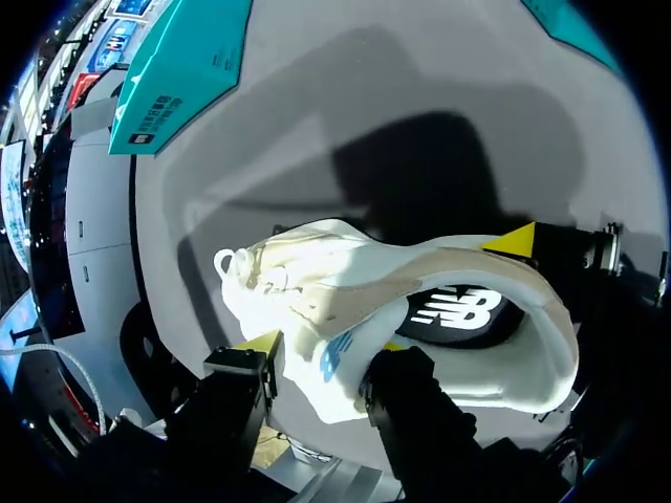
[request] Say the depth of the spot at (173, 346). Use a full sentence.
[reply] From the viewpoint of this photo, the spot at (173, 346) is 53.2 cm away.
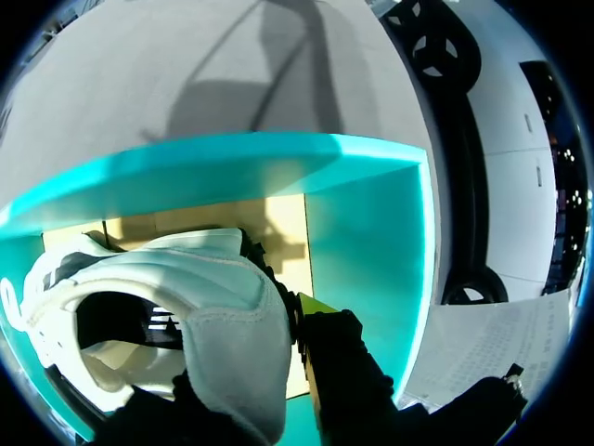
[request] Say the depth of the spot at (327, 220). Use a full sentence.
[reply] From the viewpoint of this photo, the spot at (327, 220) is 15.6 cm away.
